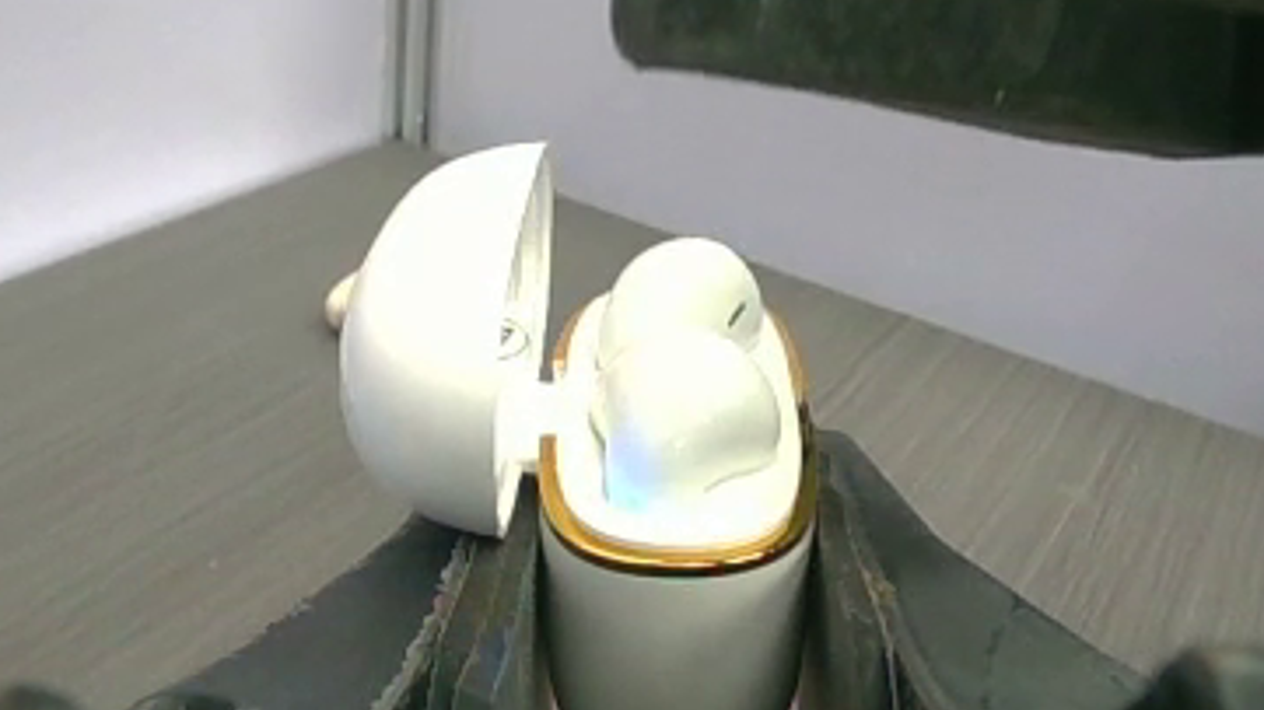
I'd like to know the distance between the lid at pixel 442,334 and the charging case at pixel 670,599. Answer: The estimated distance from the charging case at pixel 670,599 to the lid at pixel 442,334 is 3 cm.
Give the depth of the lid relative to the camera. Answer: The range from the camera to the lid is 10 cm.
